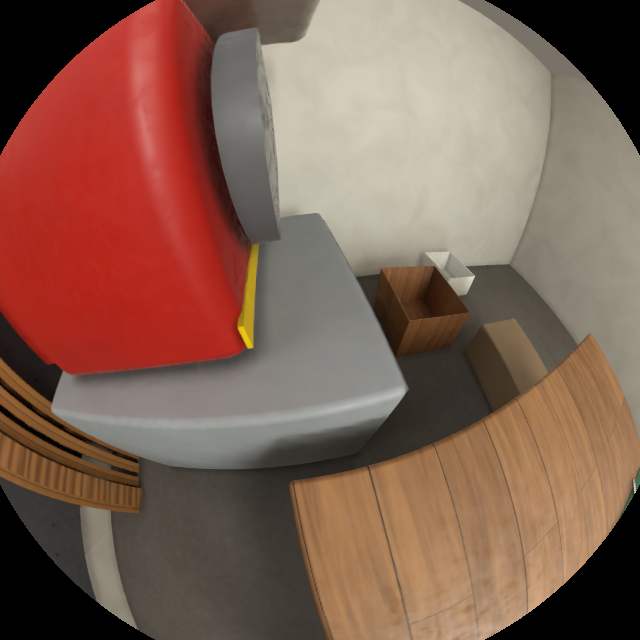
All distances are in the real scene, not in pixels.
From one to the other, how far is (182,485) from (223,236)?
1319mm

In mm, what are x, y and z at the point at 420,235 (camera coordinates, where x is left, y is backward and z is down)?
(-897, -1694, -754)

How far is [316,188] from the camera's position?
4.231 ft

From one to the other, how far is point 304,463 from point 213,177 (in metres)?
1.162

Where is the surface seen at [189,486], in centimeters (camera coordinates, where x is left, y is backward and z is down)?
(72.0, -79.0, 91.8)

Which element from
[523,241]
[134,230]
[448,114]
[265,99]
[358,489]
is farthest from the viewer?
[523,241]

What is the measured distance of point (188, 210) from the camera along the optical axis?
0.643 feet

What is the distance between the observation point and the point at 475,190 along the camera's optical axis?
4.505 feet

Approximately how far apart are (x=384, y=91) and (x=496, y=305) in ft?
6.679

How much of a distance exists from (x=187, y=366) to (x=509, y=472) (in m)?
0.746

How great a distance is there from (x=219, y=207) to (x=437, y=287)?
60.78 inches

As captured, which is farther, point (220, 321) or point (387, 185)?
point (387, 185)

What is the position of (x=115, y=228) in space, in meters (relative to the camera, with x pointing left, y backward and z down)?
(0.245, -0.160, -0.110)

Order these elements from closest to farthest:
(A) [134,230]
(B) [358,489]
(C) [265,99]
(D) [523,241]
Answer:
(A) [134,230]
(C) [265,99]
(B) [358,489]
(D) [523,241]

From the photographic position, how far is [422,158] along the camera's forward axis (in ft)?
3.849

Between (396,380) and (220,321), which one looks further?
(396,380)

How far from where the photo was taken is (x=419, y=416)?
1.056m

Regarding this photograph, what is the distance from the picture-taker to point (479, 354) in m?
1.140

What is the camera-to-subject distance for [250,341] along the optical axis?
370 millimetres

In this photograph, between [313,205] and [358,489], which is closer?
[358,489]

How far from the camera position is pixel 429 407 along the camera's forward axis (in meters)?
1.084

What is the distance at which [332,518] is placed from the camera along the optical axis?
10.36 inches

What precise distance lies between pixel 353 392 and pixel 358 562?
330 millimetres
